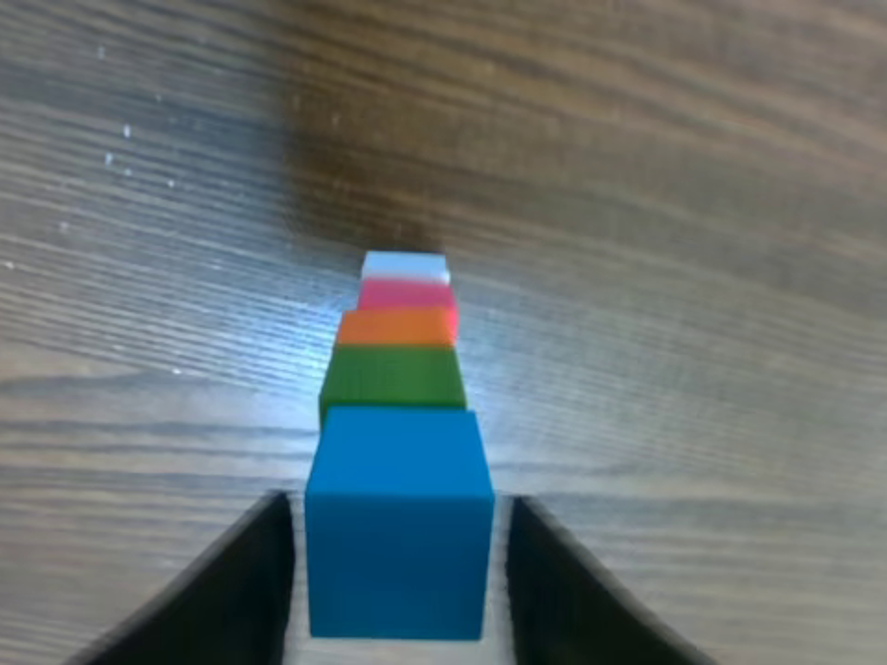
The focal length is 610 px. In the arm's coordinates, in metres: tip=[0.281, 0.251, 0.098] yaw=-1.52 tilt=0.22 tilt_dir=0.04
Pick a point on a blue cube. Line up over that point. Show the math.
Blue cube: at (398, 499)
Going straight down, the gripper lands at: (400, 524)
Gap right in the picture ≈ 0.000 m
Gap up in the picture ≈ 0.013 m
Picture right, in the arm's axes = (cos(yaw), sin(yaw)) = (cos(-1.52), sin(-1.52)) = (0.051, -0.999)
Picture up, in the arm's axes = (-sin(yaw), cos(yaw)) = (0.999, 0.051)
Move = gap right × picture right + gap up × picture up = 0.000 × (0.051, -0.999) + 0.013 × (0.999, 0.051) = (0.013, 0.001) m
Goal = tip + move = (0.281, 0.251) + (0.013, 0.001) = (0.294, 0.252) m
Length of the move = √(0.013² + 0.001²) = 0.013 m
Lined up before moving (within 0.02 m)? 0.013 < 0.02, so yes
